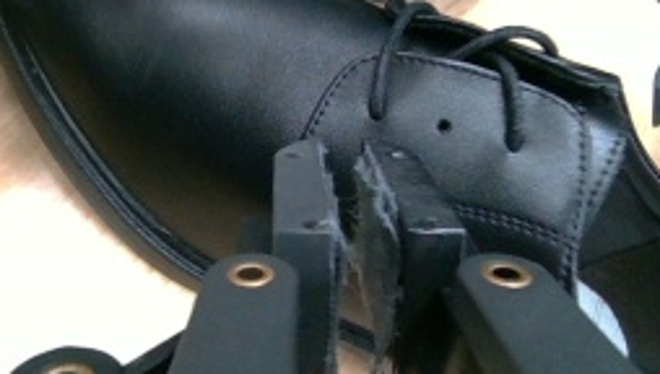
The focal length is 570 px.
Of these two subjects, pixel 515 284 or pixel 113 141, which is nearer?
pixel 515 284

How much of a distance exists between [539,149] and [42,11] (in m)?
0.145

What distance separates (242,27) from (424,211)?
0.095 meters

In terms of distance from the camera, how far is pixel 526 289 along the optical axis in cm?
7.2

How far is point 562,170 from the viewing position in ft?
0.473

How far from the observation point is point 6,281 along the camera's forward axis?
160mm

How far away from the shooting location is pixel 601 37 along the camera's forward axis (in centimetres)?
37.6

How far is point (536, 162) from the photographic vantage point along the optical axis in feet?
0.461

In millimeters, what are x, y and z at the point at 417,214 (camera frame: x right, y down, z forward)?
(12, 4, 83)

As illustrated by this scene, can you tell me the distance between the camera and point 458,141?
0.140 metres

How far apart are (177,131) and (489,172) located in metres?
0.084

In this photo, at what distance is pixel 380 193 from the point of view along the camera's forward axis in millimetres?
93

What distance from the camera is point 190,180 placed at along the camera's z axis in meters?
0.161

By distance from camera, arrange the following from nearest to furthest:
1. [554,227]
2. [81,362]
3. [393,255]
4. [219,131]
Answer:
[81,362] → [393,255] → [554,227] → [219,131]

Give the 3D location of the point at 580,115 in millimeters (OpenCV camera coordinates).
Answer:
(63, -18, 147)

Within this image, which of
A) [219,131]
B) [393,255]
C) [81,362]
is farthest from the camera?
[219,131]

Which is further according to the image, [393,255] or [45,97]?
[45,97]

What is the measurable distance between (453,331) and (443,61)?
0.089 metres

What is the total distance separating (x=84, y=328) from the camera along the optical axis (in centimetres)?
16.6

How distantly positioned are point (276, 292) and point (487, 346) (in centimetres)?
2.5

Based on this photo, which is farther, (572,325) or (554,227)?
(554,227)

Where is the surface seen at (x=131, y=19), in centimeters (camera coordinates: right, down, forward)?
(-5.7, -4.8, 15.6)

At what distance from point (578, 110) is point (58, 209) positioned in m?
0.155
